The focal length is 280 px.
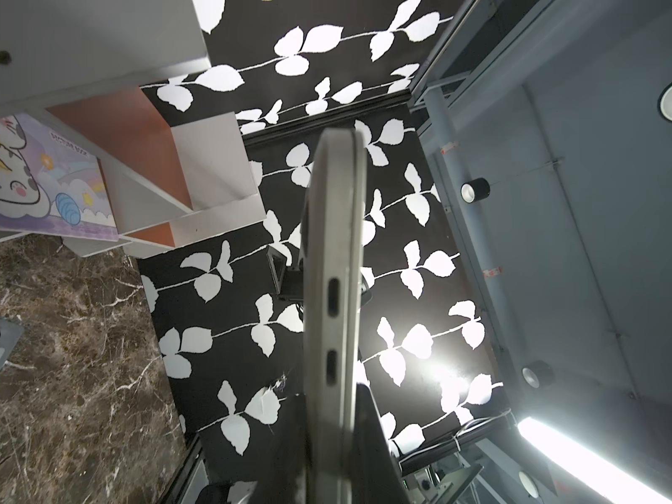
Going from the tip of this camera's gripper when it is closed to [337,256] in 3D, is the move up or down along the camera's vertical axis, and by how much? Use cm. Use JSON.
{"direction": "up", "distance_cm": 4.7}

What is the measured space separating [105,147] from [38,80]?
0.077m

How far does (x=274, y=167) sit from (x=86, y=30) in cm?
73.1

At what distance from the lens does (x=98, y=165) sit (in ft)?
1.424

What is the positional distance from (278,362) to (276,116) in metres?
0.686

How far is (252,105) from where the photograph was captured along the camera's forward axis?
0.720m

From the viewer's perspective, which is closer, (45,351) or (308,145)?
(45,351)

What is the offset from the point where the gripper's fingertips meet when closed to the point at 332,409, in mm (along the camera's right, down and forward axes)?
(6, -10, -23)

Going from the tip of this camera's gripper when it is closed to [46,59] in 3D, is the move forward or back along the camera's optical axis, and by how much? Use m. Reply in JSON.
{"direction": "forward", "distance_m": 0.062}

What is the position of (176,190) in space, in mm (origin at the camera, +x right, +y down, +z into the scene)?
(-237, -85, 400)

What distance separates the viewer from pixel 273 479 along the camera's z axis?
0.204ft

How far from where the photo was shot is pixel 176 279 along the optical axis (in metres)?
0.812

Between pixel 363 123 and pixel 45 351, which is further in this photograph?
pixel 363 123

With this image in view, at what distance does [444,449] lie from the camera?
2.963 feet

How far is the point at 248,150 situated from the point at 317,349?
90.9 centimetres

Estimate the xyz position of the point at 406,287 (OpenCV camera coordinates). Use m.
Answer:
(0.220, 0.106, 0.925)

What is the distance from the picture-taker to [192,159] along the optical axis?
470 millimetres

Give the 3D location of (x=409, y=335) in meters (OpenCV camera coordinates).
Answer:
(0.226, 0.245, 0.914)

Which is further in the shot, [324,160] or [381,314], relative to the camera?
[381,314]

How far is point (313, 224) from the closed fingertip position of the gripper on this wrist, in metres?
0.061

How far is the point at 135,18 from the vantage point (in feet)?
0.557

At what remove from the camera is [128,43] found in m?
0.168

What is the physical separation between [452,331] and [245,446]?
70.8 centimetres

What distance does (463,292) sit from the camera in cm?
95.6

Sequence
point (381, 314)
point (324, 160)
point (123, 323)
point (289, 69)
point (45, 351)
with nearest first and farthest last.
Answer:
point (324, 160) → point (45, 351) → point (123, 323) → point (289, 69) → point (381, 314)

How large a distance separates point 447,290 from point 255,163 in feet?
2.372

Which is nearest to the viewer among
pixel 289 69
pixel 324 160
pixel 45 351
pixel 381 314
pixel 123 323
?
pixel 324 160
